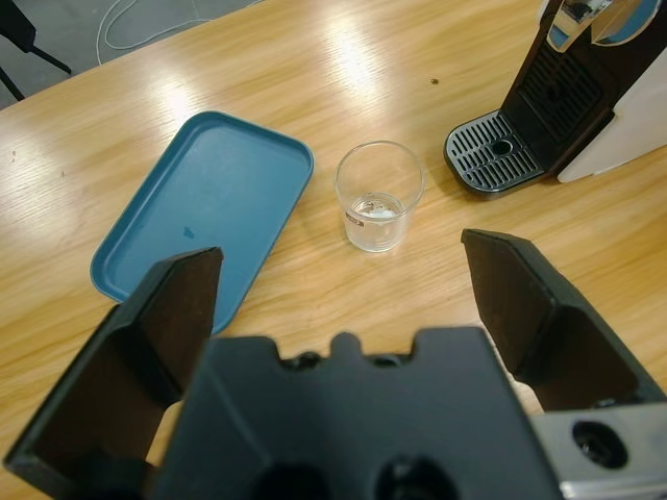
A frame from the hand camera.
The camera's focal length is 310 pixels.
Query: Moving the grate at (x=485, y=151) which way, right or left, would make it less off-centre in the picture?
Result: Left
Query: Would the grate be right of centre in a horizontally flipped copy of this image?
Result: No
